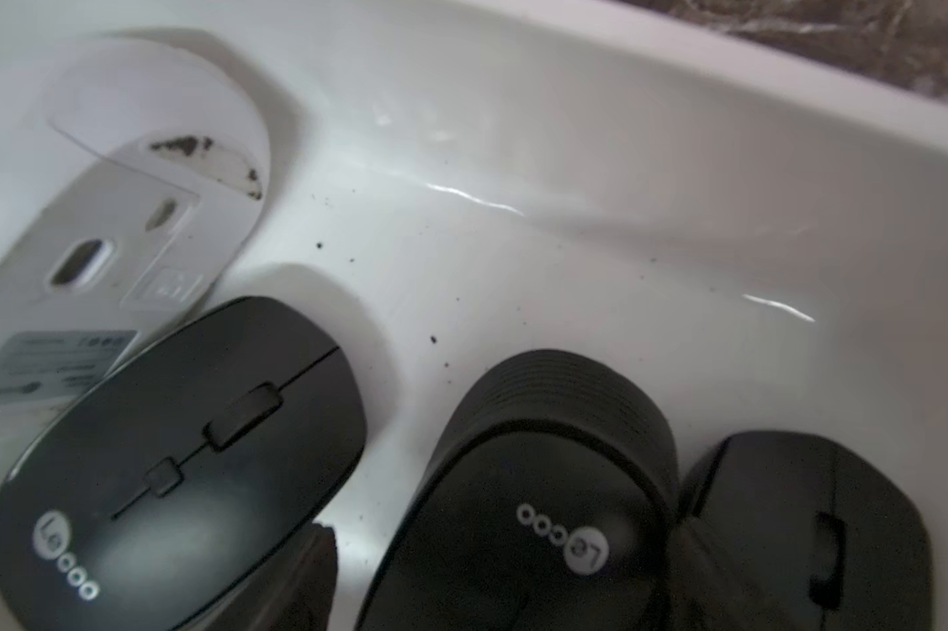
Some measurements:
Say whether the arm needs to shift left or right to align with the black mouse @ <205, 450>. Tell me briefly. -> From what I can see, left.
